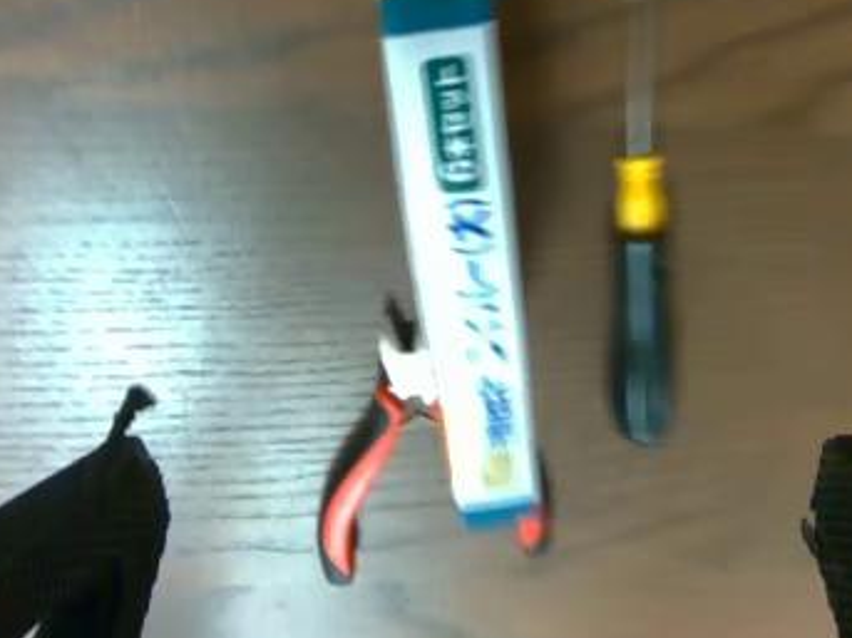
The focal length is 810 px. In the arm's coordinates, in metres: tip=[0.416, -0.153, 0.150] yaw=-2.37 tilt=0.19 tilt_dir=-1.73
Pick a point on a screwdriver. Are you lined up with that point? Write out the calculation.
Screwdriver: at (642, 323)
Going straight down, the gripper lands at: (426, 252)
Offset right in the image ≈ 0.071 m
Offset up in the image ≈ -0.051 m
Image right, in the arm's axes = (cos(yaw), sin(yaw)) = (cos(-2.37), sin(-2.37)) = (-0.717, -0.697)
Image up, in the arm's axes = (-sin(yaw), cos(yaw)) = (0.697, -0.717)
Move = offset right × image right + offset up × image up = 0.071 × (-0.717, -0.697) + (-0.051) × (0.697, -0.717) = (-0.086, -0.013) m
Goal = tip + move = (0.416, -0.153) + (-0.086, -0.013) = (0.330, -0.166) m
Length of the move = √((-0.086)² + (-0.013)²) = 0.087 m
Lined up (within 0.02 m)? 0.087 ≥ 0.02, so no
